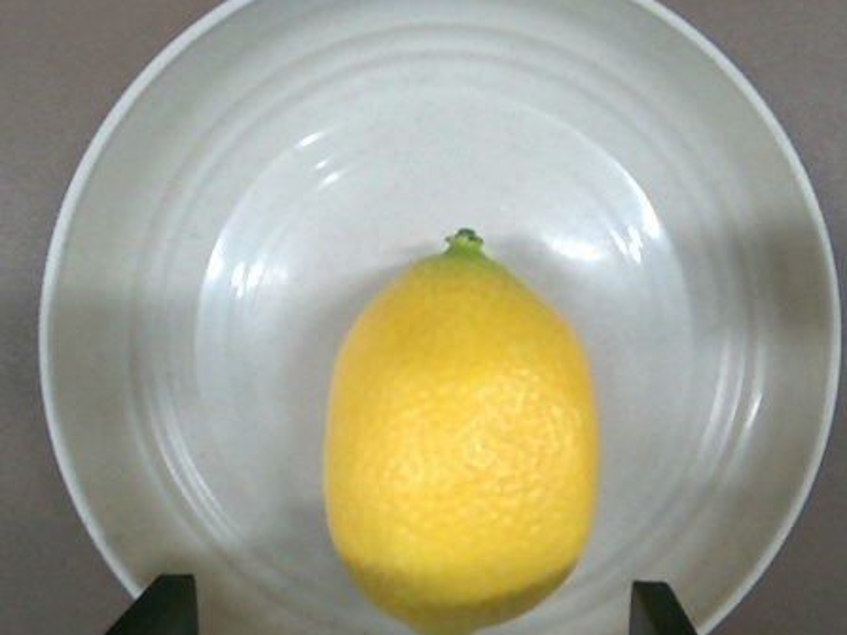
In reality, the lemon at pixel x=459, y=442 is 70 mm wide.
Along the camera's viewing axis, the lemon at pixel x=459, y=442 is 143 mm out.
